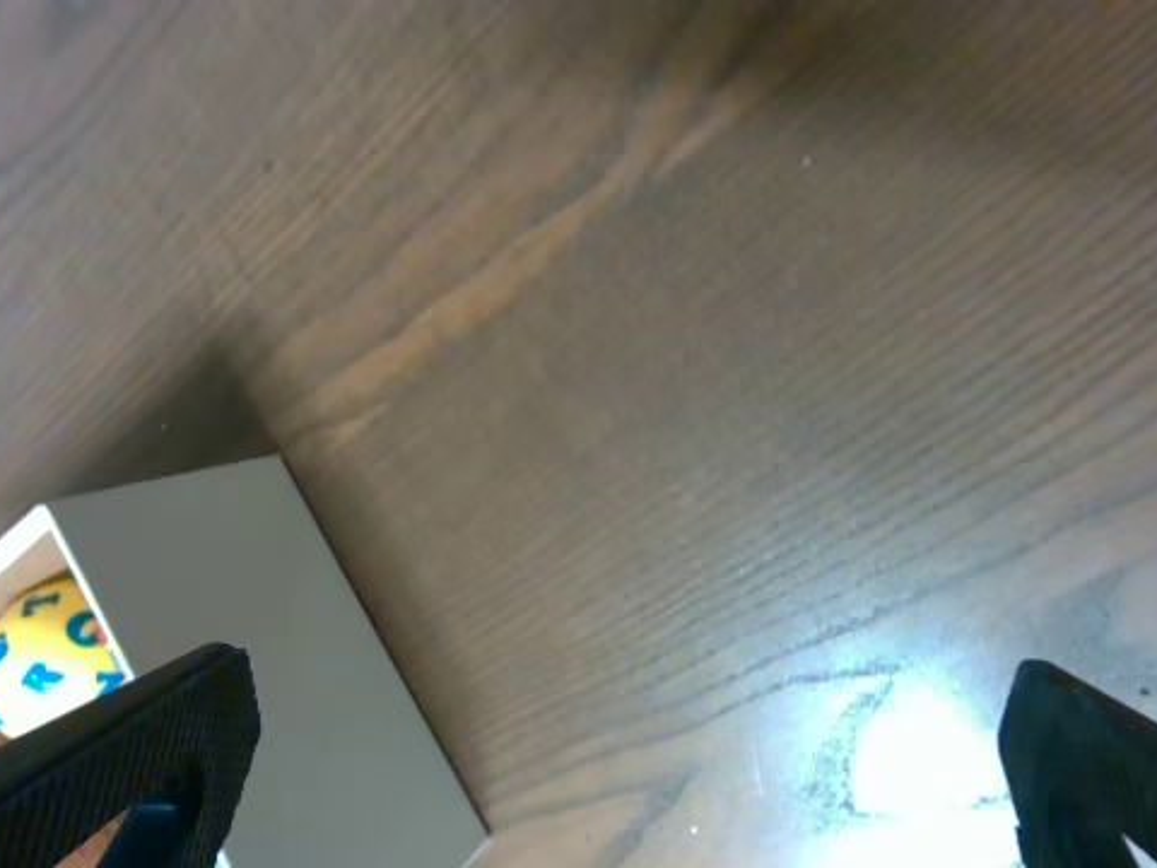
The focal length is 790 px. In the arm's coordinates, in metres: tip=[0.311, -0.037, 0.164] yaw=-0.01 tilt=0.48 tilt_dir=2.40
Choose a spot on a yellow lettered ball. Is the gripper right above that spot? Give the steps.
Yellow lettered ball: pixel (42, 664)
Spot straight below the gripper: (813, 481)
Gap right in the picture ≈ -0.264 m
Gap up in the picture ≈ -0.075 m
Picture right, in the arm's axes = (cos(yaw), sin(yaw)) = (cos(-0.01), sin(-0.01)) = (1.000, -0.010)
Picture up, in the arm's axes = (-sin(yaw), cos(yaw)) = (0.010, 1.000)
Move = gap right × picture right + gap up × picture up = -0.264 × (1.000, -0.010) + (-0.075) × (0.010, 1.000) = (-0.265, -0.072) m
New position = tip + move = (0.311, -0.037) + (-0.265, -0.072) = (0.046, -0.109) m
Length of the move = √((-0.265)² + (-0.072)²) = 0.275 m
Lined up (within 0.02 m)? 0.275 ≥ 0.02, so no
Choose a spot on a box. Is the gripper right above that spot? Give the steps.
Box: pixel (194, 550)
Spot straight below the gripper: (813, 481)
Gap right in the picture ≈ -0.209 m
Gap up in the picture ≈ -0.031 m
Picture right, in the arm's axes = (cos(yaw), sin(yaw)) = (cos(-0.01), sin(-0.01)) = (1.000, -0.010)
Picture up, in the arm's axes = (-sin(yaw), cos(yaw)) = (0.010, 1.000)
Move = gap right × picture right + gap up × picture up = -0.209 × (1.000, -0.010) + (-0.031) × (0.010, 1.000) = (-0.209, -0.029) m
New position = tip + move = (0.311, -0.037) + (-0.209, -0.029) = (0.102, -0.066) m
Length of the move = √((-0.209)² + (-0.029)²) = 0.211 m
Lined up (within 0.02 m)? 0.211 ≥ 0.02, so no
